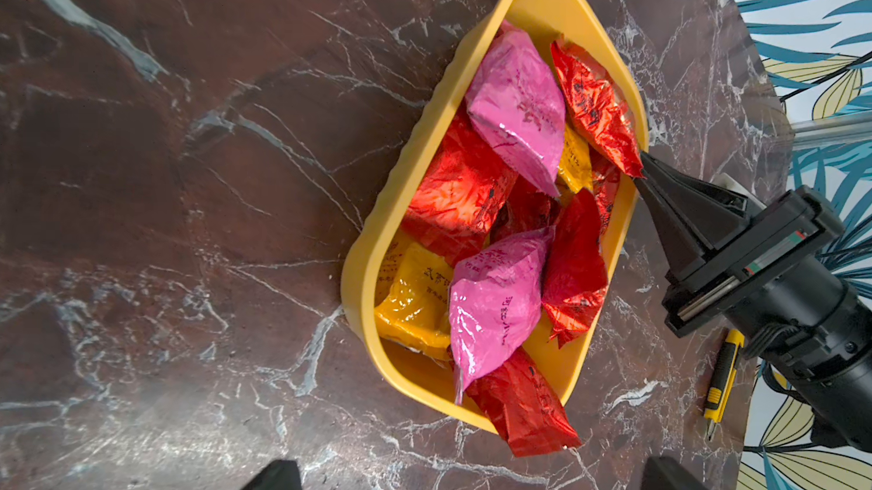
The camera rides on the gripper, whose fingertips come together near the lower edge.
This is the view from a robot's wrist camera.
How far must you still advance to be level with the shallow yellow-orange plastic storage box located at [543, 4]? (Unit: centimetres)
22.3
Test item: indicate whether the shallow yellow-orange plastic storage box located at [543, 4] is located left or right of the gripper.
right
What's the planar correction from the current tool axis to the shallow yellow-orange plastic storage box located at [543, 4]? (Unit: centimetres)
right: 4.7 / up: 10.7
